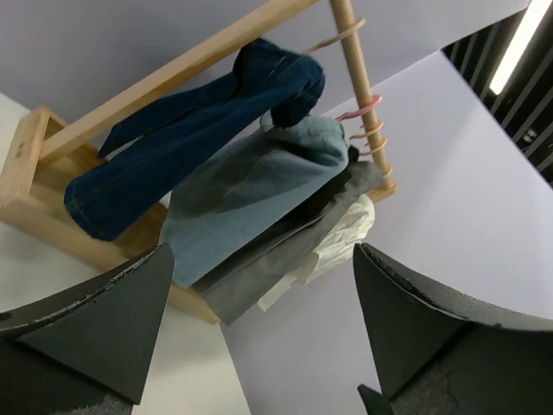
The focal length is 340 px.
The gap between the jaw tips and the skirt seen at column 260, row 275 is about 391 millimeters.
